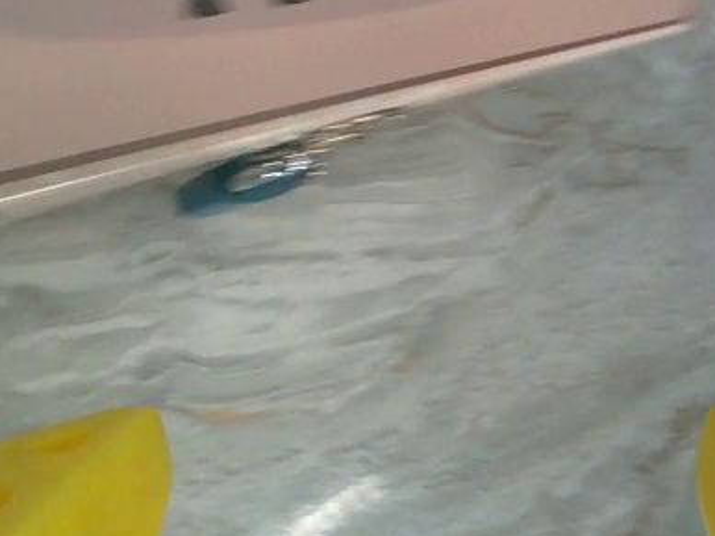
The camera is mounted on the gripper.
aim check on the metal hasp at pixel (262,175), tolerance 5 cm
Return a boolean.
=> True
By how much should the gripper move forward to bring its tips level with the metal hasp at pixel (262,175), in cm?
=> Around 8 cm forward.
